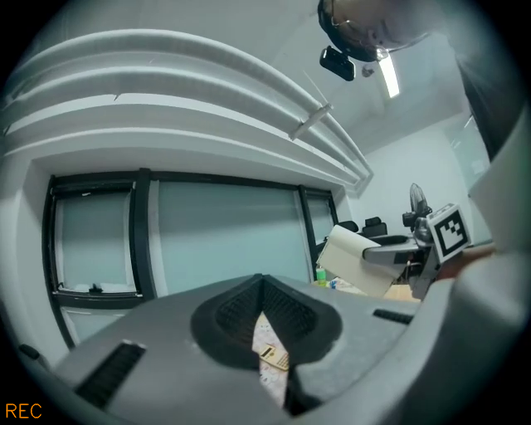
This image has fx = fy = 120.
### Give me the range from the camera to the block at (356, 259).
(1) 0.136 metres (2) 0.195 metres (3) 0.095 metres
2

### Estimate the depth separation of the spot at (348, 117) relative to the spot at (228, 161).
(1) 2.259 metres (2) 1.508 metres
2

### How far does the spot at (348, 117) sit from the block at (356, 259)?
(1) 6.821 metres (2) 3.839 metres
2

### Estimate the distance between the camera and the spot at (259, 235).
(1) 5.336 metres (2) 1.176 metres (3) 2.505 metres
2

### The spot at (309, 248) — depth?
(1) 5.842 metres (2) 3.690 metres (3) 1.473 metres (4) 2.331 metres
3

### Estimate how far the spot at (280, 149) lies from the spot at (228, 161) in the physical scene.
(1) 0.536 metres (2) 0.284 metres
1

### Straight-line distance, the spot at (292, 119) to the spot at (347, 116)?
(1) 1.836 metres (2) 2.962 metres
2

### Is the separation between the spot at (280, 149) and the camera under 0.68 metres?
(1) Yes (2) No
2

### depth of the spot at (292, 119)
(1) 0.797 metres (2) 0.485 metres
1

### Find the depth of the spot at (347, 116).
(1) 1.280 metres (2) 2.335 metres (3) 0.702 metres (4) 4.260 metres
2

